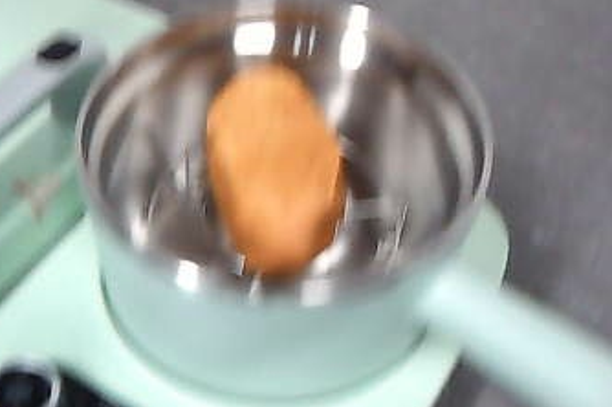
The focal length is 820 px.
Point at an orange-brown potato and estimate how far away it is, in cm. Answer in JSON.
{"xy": [273, 151], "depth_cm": 31.2}
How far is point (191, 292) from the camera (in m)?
0.28
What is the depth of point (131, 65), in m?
0.33
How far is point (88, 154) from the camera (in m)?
0.31
